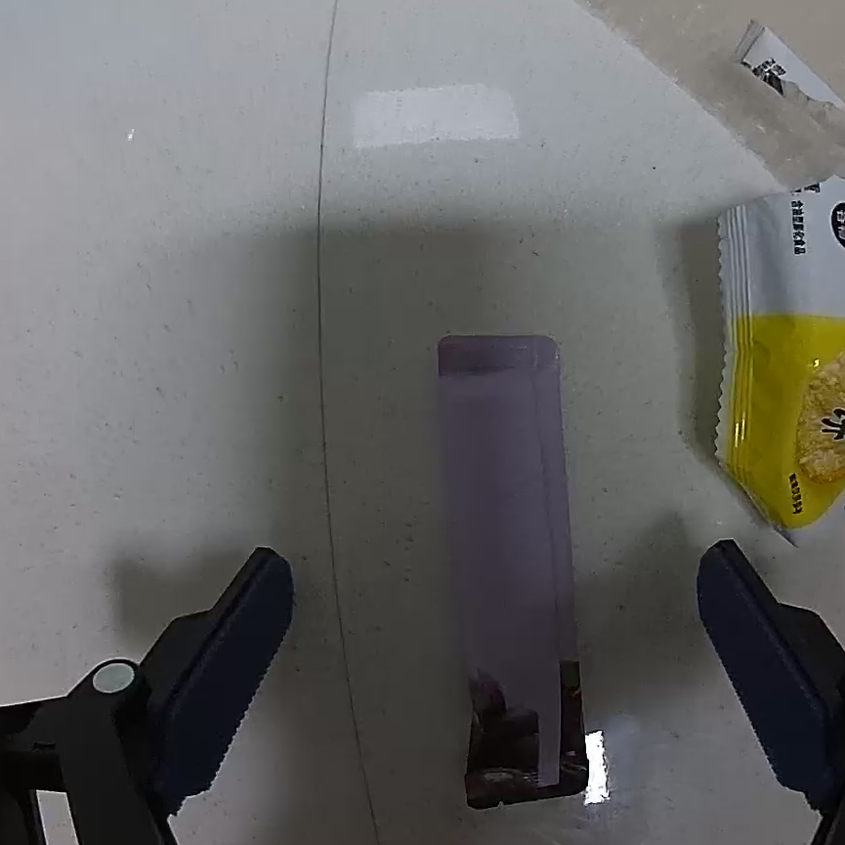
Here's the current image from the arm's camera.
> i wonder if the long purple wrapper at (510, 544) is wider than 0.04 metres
No.
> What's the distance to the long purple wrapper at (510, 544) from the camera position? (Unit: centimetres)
About 12.6 centimetres.
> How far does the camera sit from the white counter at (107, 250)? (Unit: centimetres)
About 13.6 centimetres.
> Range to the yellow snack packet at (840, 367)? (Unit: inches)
About 4.1 inches.
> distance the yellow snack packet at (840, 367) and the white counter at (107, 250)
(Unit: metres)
About 0.180 metres.
